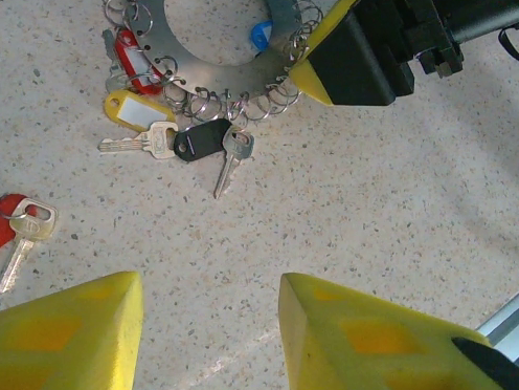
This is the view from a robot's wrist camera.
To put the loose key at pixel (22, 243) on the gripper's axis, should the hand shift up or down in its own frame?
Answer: Down
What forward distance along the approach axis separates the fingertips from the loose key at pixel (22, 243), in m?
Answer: 0.11 m
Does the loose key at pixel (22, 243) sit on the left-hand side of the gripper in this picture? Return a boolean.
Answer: True
